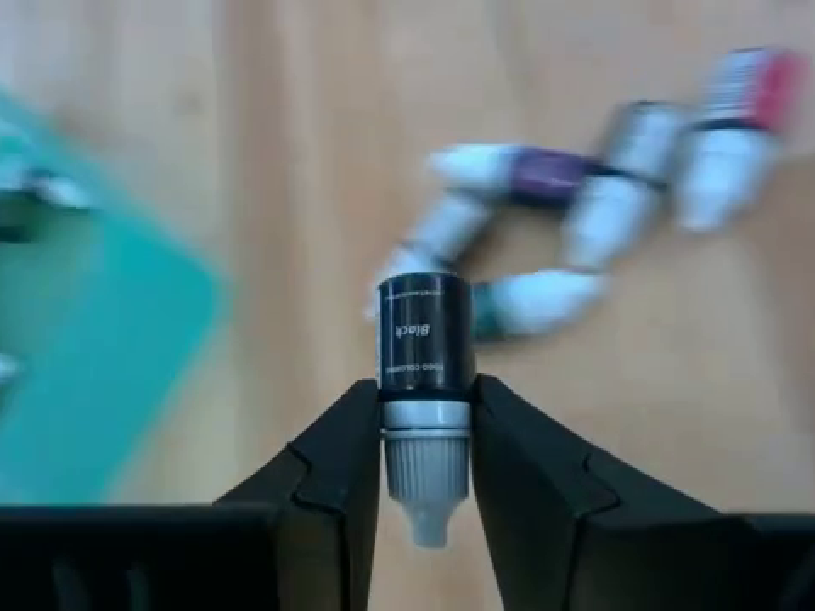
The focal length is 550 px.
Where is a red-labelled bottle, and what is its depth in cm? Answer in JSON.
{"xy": [754, 85], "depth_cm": 13.9}
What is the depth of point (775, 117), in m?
0.139
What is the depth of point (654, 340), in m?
0.152
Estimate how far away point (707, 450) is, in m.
0.141
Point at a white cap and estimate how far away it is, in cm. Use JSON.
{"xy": [471, 167], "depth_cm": 17.1}
